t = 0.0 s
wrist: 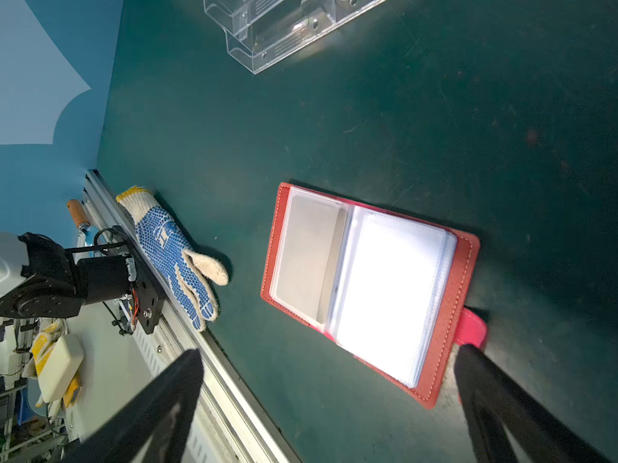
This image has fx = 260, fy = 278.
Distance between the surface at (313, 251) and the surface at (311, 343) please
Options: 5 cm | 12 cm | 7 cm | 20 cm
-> 7 cm
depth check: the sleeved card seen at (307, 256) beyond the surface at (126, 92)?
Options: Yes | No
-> No
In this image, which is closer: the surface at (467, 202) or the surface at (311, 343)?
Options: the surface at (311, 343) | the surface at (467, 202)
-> the surface at (467, 202)
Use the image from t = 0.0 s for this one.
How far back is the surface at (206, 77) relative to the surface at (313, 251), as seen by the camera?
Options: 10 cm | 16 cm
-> 10 cm
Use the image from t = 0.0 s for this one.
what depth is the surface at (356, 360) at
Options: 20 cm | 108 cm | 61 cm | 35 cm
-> 20 cm
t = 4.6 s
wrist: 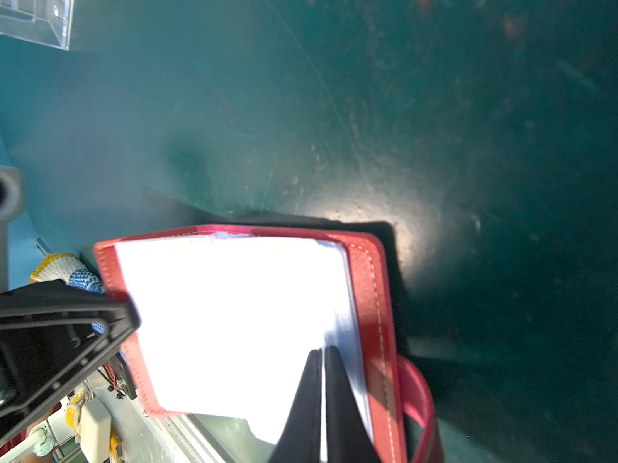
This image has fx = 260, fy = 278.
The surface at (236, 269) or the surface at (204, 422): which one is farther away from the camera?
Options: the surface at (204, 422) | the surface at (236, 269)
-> the surface at (204, 422)
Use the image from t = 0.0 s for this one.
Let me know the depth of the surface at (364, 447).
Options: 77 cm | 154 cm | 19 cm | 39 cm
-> 19 cm
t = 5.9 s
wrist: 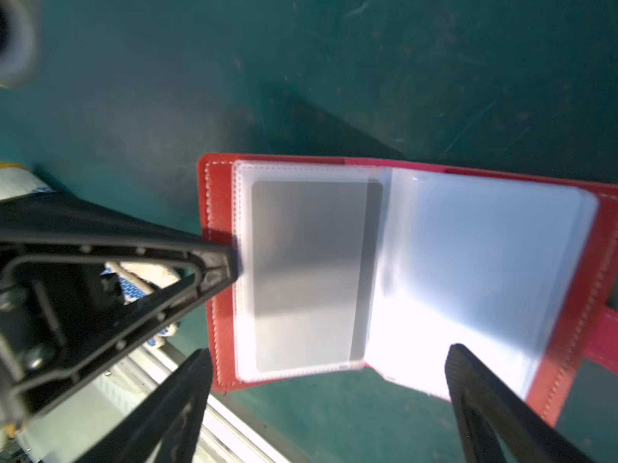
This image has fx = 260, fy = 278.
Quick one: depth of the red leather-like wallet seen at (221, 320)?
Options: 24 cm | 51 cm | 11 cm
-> 11 cm
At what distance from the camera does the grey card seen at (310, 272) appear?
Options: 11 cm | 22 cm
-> 11 cm
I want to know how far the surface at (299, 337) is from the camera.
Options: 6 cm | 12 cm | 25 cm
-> 12 cm
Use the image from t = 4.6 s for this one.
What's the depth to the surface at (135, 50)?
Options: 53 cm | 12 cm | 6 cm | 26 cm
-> 12 cm
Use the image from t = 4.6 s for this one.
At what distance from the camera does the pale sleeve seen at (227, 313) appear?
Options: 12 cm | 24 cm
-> 12 cm
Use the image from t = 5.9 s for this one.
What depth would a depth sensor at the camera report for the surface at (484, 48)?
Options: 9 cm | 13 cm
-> 9 cm
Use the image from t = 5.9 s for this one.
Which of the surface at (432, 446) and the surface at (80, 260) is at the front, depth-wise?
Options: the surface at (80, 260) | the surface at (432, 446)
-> the surface at (80, 260)
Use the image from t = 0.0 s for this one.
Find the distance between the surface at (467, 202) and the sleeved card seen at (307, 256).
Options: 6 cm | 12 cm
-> 12 cm
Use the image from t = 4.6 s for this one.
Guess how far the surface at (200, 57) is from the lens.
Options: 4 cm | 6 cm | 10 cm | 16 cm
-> 10 cm
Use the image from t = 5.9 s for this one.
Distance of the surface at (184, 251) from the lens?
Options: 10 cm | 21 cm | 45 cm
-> 10 cm
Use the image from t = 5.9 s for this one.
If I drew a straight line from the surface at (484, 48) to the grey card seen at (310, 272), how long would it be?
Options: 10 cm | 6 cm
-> 10 cm
